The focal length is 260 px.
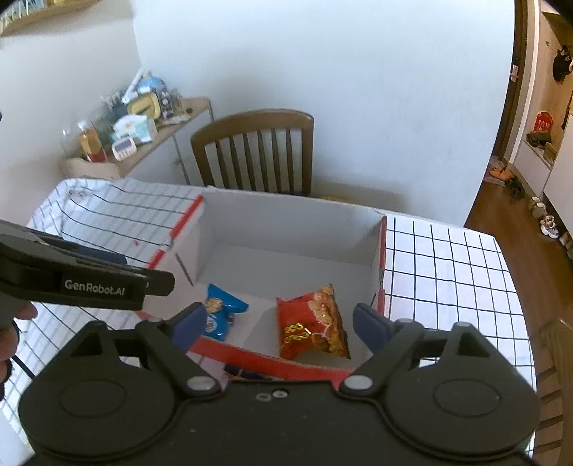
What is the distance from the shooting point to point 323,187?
4.173 ft

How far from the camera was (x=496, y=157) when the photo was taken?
6.825 feet

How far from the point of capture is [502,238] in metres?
1.439

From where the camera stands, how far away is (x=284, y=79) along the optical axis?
0.929 m

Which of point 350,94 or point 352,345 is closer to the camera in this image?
point 352,345

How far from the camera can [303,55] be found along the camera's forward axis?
2.744ft

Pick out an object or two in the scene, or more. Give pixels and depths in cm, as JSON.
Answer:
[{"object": "red bag", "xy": [311, 322], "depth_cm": 28.7}]

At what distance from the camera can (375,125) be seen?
976mm

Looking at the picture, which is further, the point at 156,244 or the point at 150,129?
the point at 150,129

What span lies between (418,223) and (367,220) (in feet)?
0.629

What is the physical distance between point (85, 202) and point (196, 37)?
816mm

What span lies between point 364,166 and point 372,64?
1.542ft

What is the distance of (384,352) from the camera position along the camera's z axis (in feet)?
0.228

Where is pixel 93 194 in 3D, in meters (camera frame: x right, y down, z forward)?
(-0.543, -0.145, 0.627)

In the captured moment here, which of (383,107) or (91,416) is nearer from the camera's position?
(91,416)

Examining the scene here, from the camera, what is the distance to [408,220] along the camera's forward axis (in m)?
0.479

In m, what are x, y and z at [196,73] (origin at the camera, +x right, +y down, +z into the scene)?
(-0.378, -0.761, 0.971)

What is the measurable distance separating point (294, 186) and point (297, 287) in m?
0.790
